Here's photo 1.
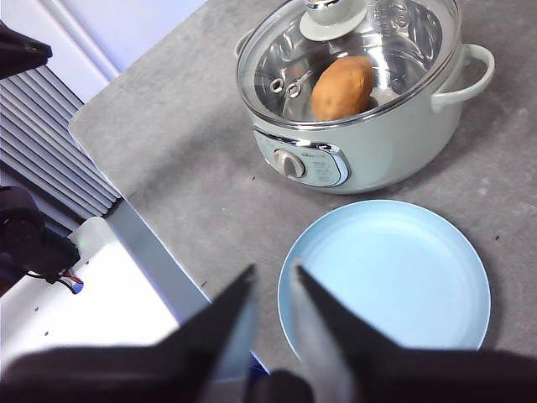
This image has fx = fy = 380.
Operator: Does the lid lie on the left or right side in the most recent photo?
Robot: Right.
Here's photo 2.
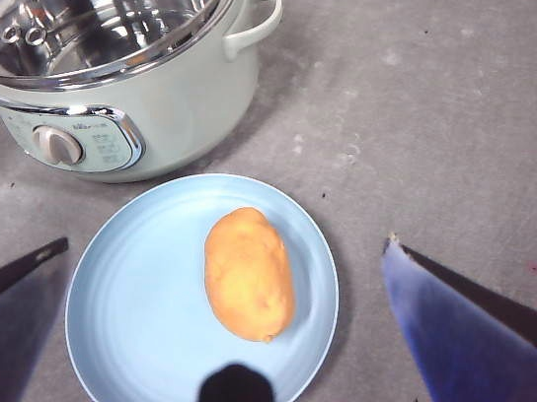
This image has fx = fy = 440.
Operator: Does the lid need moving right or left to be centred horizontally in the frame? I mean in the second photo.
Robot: Right.
